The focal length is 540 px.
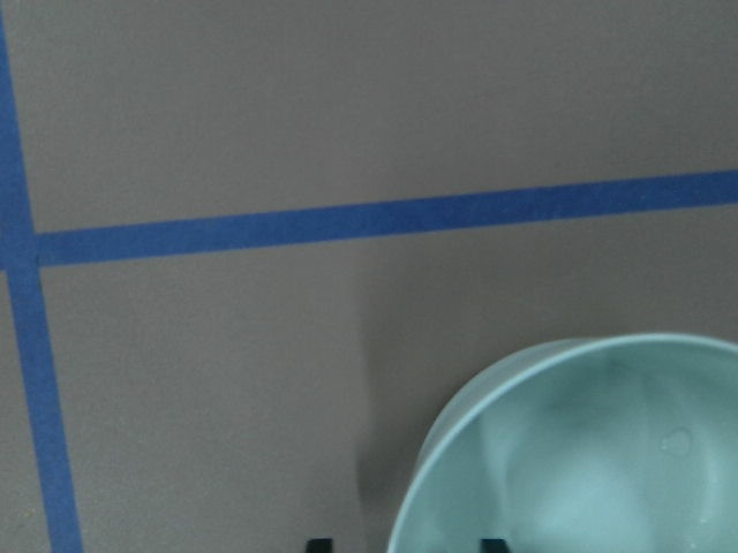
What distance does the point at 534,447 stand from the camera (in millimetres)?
175

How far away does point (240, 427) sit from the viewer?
171 mm

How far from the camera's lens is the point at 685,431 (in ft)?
0.572

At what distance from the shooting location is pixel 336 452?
0.173 m

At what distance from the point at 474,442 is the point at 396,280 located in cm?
5.9

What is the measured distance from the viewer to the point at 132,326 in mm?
167

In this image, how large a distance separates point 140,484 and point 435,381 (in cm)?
10.1

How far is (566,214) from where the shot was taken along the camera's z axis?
0.545ft

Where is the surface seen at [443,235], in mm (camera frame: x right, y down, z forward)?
(23, -13, 166)

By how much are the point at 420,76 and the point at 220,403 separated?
0.390ft

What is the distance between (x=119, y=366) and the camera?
168mm

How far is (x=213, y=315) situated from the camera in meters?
0.167

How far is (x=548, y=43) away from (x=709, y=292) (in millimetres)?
94

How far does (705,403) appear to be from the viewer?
17.1cm

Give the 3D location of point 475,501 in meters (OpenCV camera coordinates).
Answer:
(0.035, 0.073, 0.176)

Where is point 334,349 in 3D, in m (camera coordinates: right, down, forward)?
(-0.011, 0.022, 0.169)

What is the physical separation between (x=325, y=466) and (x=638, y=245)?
0.399ft

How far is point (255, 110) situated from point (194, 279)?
55 millimetres
